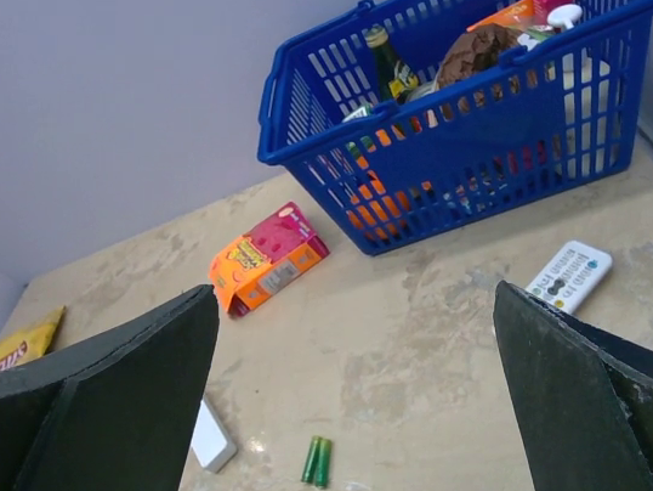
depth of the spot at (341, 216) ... 553 millimeters
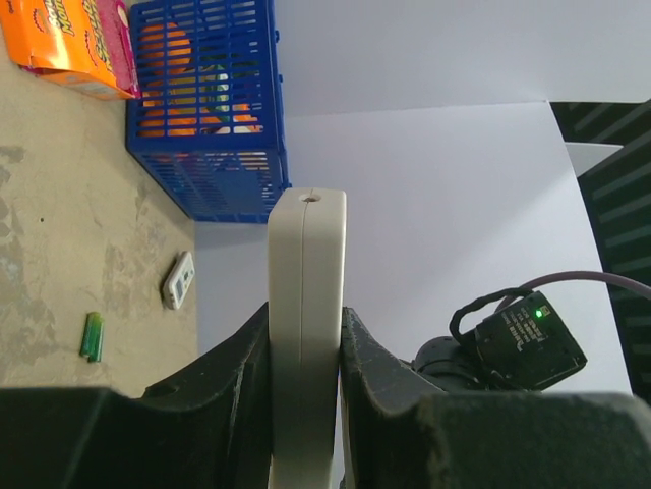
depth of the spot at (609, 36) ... 790 millimeters
